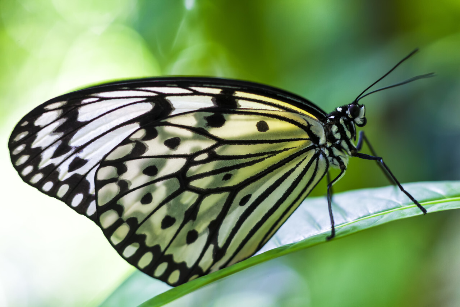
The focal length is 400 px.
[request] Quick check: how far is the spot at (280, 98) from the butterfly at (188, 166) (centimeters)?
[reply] 2.0 centimeters
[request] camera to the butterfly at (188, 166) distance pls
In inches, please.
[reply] 2.9 inches
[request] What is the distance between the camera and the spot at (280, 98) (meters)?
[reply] 0.070 meters
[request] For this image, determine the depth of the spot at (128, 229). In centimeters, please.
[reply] 7.2 centimeters
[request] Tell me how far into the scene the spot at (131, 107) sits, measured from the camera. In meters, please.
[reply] 0.070 meters
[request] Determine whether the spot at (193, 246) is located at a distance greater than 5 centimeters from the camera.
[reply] yes
